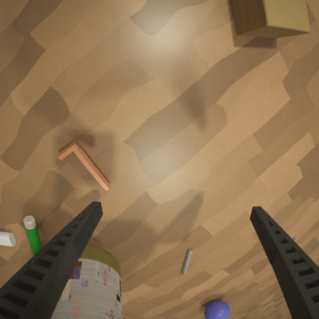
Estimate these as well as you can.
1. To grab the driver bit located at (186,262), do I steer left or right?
That's right.
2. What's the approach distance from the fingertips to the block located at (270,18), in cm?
2.8 cm from the fingertips.
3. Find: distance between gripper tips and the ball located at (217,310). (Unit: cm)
23.2 cm away.
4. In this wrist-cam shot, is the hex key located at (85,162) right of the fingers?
No
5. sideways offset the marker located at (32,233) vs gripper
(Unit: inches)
It comes to 5.0 in left.
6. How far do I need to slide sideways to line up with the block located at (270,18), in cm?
Roughly 5.4 cm right for the block located at (270,18).
